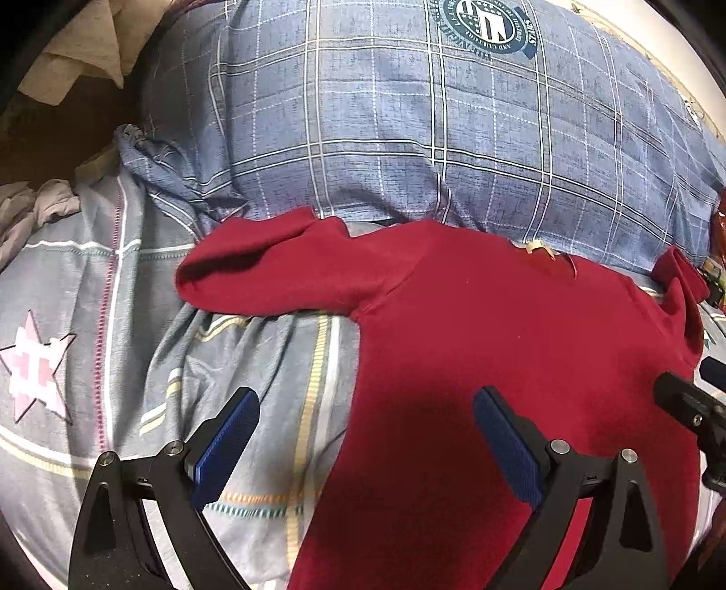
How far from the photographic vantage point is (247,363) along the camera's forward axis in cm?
20.7

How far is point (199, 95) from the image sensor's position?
0.792ft

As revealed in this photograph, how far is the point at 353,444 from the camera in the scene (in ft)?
0.51

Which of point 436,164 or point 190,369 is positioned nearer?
point 190,369

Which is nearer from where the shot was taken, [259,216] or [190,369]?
[190,369]

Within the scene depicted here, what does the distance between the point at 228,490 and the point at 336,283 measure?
18.6 centimetres

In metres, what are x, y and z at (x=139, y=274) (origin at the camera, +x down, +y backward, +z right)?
(-0.033, -0.216, -0.226)

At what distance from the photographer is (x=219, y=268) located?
271mm

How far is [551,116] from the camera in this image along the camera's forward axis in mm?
240

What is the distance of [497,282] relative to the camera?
26.2 cm

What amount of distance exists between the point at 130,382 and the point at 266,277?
164mm

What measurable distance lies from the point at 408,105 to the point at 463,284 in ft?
0.74

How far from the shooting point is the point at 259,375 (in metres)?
0.20

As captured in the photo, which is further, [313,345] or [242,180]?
[242,180]

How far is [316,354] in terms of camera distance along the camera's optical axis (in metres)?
0.21

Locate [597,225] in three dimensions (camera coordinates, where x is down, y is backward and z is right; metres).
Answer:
(-0.128, -0.313, 0.366)

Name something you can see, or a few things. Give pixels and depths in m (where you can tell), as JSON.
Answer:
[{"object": "grey bedsheet", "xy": [81, 282]}, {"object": "pink star", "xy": [33, 363]}, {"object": "red sweater", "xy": [499, 363], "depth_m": 0.194}]

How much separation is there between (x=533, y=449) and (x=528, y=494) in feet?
0.05
